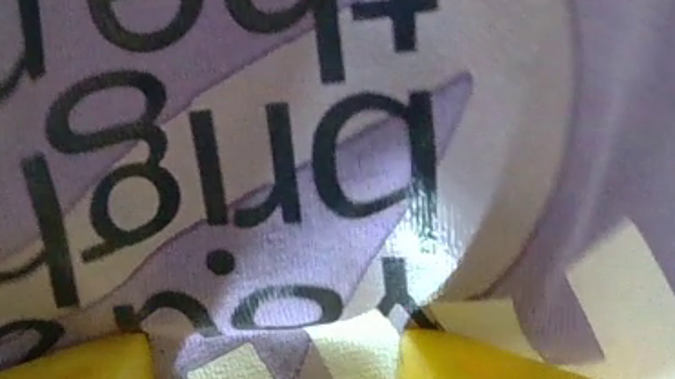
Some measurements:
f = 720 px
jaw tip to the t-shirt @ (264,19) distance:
1.8 inches
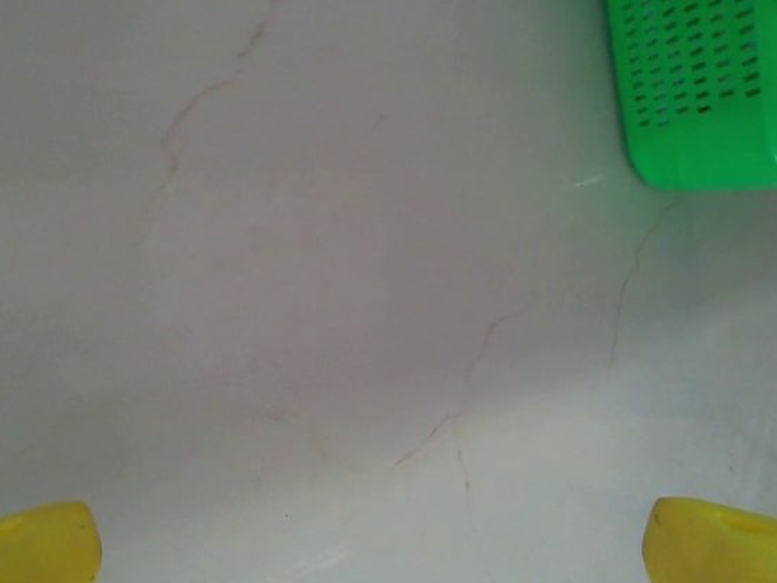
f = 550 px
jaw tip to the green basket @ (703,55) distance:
11.9 inches
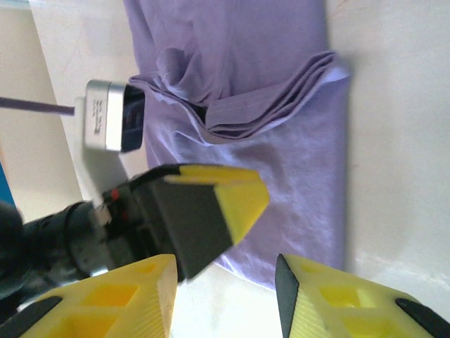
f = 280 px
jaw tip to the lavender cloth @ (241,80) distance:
6.6 inches
